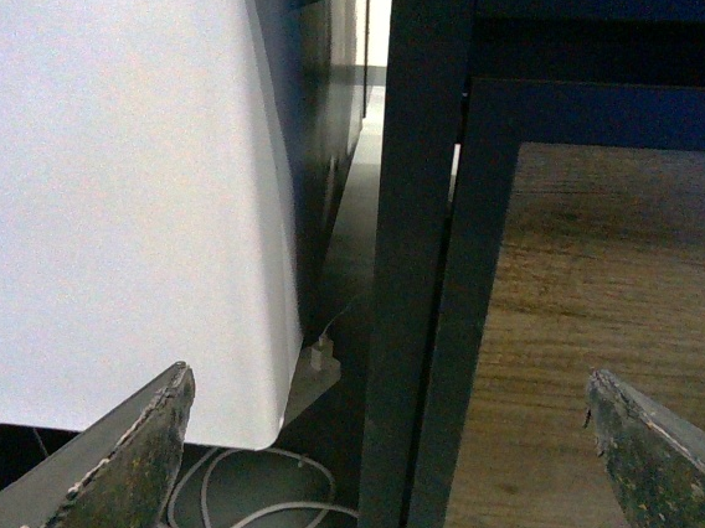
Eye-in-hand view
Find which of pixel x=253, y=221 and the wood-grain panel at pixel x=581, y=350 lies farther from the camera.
the wood-grain panel at pixel x=581, y=350
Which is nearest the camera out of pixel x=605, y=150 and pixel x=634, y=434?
pixel x=634, y=434
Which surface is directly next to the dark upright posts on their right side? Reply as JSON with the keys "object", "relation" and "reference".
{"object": "brown wood-grain surface", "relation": "next to", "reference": "dark upright posts"}
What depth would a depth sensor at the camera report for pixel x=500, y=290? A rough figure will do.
296 mm
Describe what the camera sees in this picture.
A large white panel with a rounded lower corner fills the left side, and dark upright posts stand near the middle with a brown wood-grain surface to their right. A pale cable lies curled on the dark floor in the gap below. Two textured gripper fingers reach in from the bottom corners.
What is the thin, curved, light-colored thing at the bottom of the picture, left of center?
It is a pale cable lying in loops.
